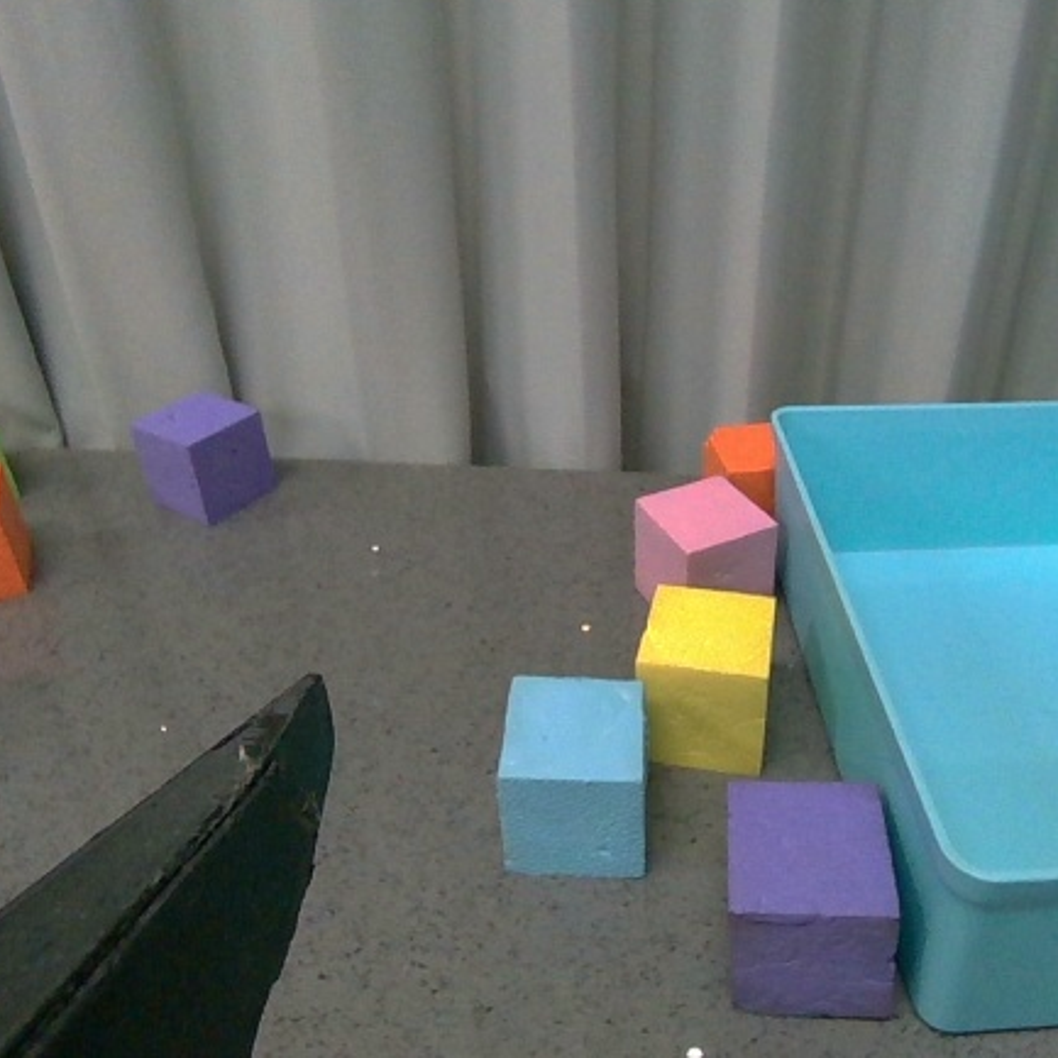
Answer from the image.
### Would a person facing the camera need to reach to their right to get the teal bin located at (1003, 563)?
no

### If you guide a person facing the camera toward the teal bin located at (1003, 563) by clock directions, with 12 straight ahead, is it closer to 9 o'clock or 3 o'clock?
9 o'clock

